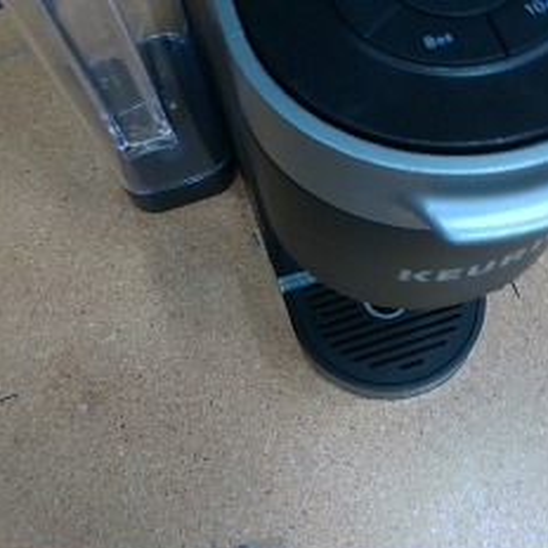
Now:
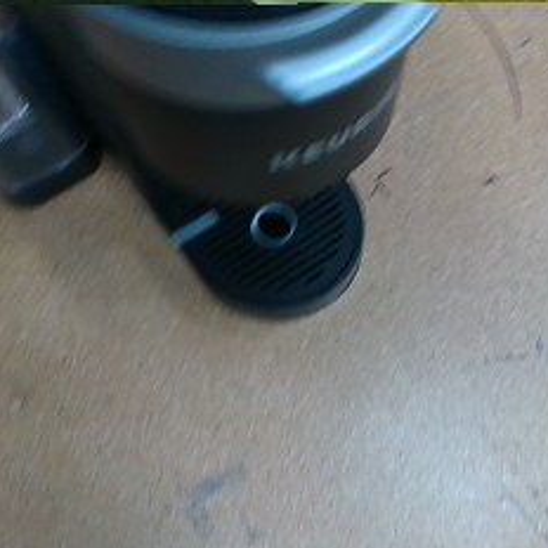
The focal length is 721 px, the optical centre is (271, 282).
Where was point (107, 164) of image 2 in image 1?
[236, 188]
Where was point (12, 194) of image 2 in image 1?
[138, 198]
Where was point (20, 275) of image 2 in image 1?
[123, 277]
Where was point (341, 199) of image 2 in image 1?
hidden
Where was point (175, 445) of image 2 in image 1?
[225, 493]
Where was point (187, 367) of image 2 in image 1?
[258, 416]
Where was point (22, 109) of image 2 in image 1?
[165, 132]
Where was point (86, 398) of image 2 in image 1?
[152, 417]
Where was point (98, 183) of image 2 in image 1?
[222, 204]
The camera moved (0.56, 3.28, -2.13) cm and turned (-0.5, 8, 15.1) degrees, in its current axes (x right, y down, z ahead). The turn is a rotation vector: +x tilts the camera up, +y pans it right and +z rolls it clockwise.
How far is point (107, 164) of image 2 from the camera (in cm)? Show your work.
Same point in image 1: (236, 188)
Lens distortion: small
With the camera's turn undone = (236, 188) rotated by (0.5, -8, -15.1) degrees = (110, 206)
Parallax in y = 206 − 164 = 42 px
Pixels from centre = 206 − 282 = -76 px
Depth = (focal length × move down − pixels from centre × move ahead) ÷ parallax = (721 × 3.28 − (-76) × (-2.13)) ÷ 42 = (2364.88 − 161.88) ÷ 42 = 2203 ÷ 42 = 52.5 cm
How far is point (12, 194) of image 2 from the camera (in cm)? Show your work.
Same point in image 1: (138, 198)
Lens distortion: small
With the camera's turn undone = (138, 198) rotated by (0.5, -8, -15.1) degrees = (12, 241)
Parallax in y = 241 − 194 = 47 px
Pixels from centre = 241 − 282 = -41 px
Depth = (focal length × move down − pixels from centre × move ahead) ÷ parallax = (721 × 3.28 − (-41) × (-2.13)) ÷ 47 = (2364.88 − 87.33) ÷ 47 = 2277.55 ÷ 47 = 48.5 cm
